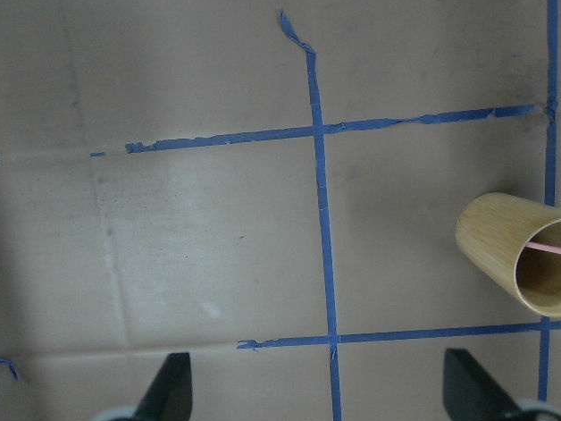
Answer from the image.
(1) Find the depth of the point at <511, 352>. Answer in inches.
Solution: ~18.5 inches.
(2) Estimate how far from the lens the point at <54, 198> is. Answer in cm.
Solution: ~47.0 centimeters.
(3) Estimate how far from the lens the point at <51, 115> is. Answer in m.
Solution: ~0.453 meters.
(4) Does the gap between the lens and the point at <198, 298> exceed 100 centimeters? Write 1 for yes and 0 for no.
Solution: 0
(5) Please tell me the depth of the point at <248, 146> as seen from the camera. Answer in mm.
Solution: ~445 millimeters.
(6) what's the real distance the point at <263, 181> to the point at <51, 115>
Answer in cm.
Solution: ~24.2 centimeters.
